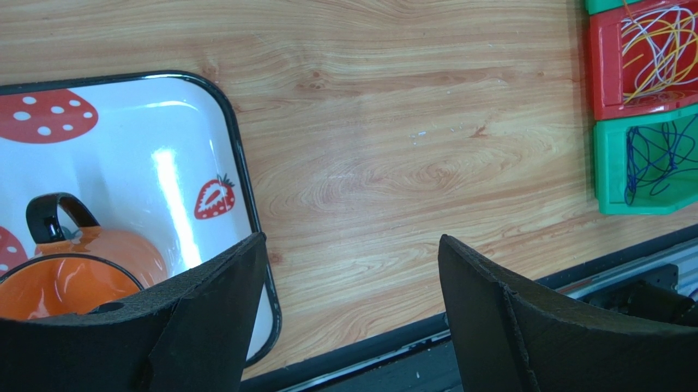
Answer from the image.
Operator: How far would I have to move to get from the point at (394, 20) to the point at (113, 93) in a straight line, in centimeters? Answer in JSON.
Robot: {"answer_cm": 25.6}
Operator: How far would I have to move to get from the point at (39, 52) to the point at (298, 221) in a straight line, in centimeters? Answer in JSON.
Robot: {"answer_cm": 23.5}
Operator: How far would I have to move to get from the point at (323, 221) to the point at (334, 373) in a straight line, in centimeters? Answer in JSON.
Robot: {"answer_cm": 17.4}
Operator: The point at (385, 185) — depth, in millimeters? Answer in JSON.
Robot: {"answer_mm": 370}
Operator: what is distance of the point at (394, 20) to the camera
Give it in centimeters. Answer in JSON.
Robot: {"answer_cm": 34.7}
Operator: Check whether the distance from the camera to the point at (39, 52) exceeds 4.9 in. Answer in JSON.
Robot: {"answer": true}
